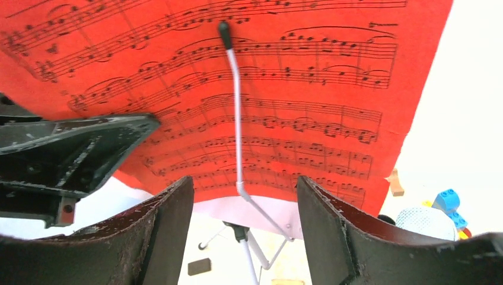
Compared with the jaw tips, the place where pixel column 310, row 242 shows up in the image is lower.
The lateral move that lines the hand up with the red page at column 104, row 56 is 7.1 centimeters to the left.
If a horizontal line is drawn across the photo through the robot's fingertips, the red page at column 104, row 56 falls above it.
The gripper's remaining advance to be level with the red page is 3.6 centimeters.
